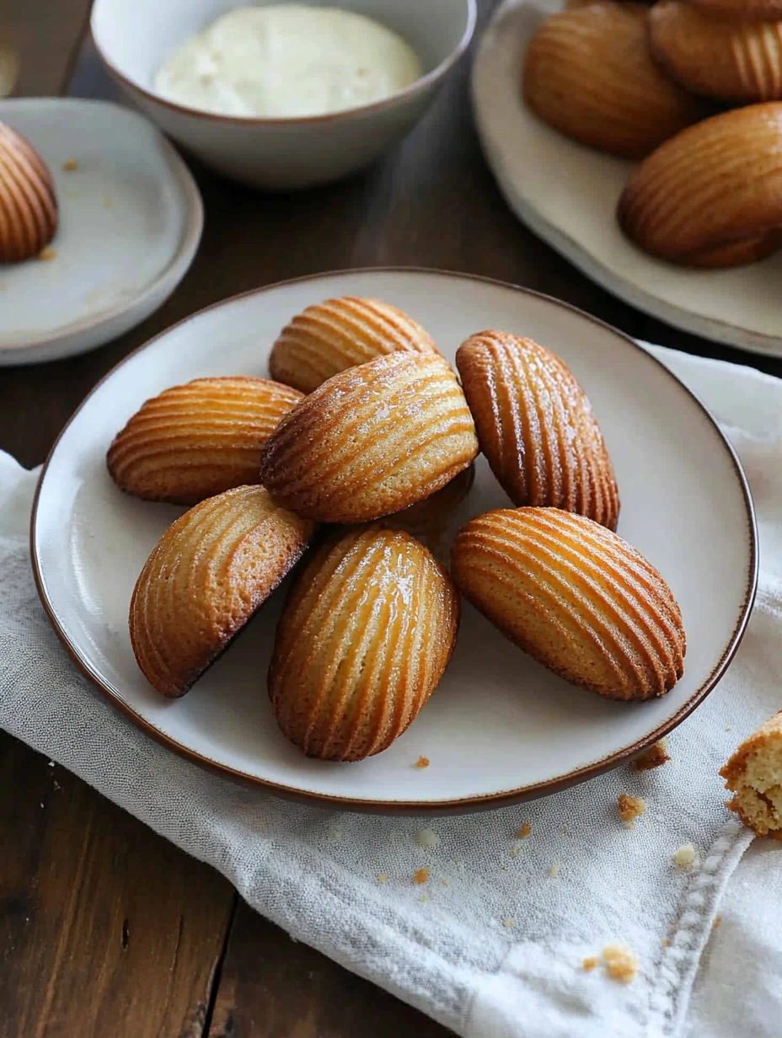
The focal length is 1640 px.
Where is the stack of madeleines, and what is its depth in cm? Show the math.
Location: (381, 526)
Endpoints: (111, 475), (660, 575)
Size in pixels = sqrt((660 - 111)^2 + (575 - 475)^2) = 558 px
Physical size: about 16.8 cm
Depth = focal length * physical size / size in pixels = 1640 * 16.8 / 558 = 49.4 cm
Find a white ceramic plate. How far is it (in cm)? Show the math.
Location: (484, 675)
Endpoints: (32, 550), (754, 566)
Size in pixels = sqrt((754 - 32)^2 + (566 - 550)^2) = 722 px
Physical size: about 23.1 cm
Depth = focal length * physical size / size in pixels = 1640 * 23.1 / 722 = 52.5 cm
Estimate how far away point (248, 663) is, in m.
0.508
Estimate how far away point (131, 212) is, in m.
0.683
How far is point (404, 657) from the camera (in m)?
0.476
